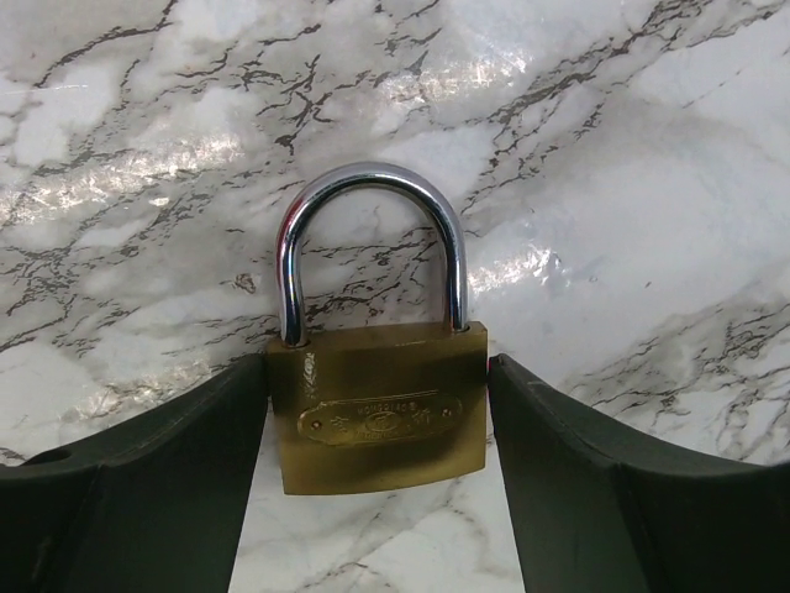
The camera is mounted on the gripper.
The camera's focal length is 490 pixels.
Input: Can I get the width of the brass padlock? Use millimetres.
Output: Approx. 61 mm
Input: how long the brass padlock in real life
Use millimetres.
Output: Approx. 101 mm
